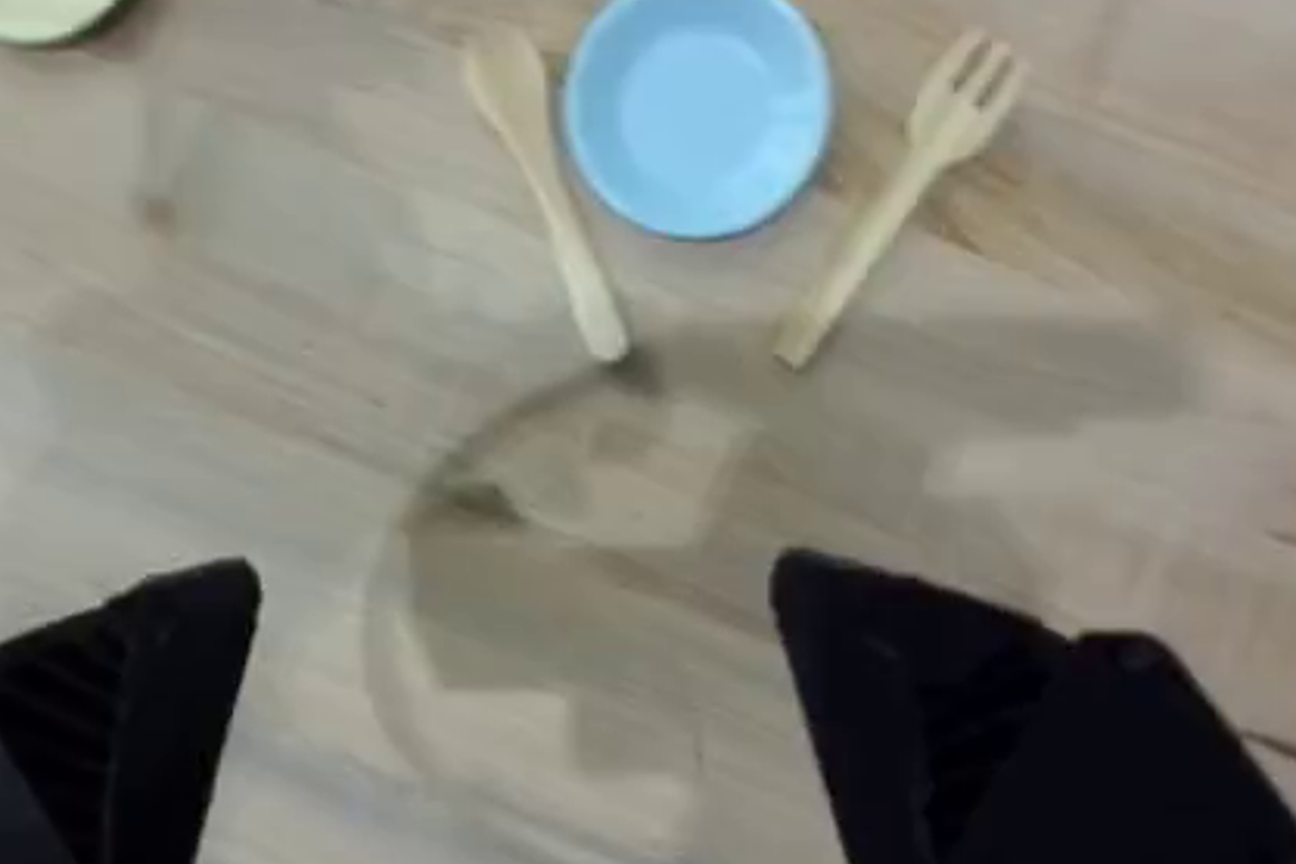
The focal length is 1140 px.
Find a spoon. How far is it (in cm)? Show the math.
Position in the image: (545, 188)
Edge pixels: (488, 34), (624, 351)
Size in the image = √((624 - 488)² + (351 - 34)²) = 345 px
Physical size ≈ 10.8 cm
Distance = focal length · physical size / size in the image = 1140 · 10.8 / 345 = 35.7 cm
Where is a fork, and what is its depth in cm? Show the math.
Position in the image: (946, 125)
Edge pixels: (774, 353), (1005, 45)
Size in the image = √((1005 - 774)² + (353 - 45)²) = 385 px
Physical size ≈ 11.3 cm
Distance = focal length · physical size / size in the image = 1140 · 11.3 / 385 = 33.5 cm
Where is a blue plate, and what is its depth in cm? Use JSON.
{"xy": [697, 97], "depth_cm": 34.7}
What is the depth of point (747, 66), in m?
0.345
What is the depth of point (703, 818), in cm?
37.5
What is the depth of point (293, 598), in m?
0.382
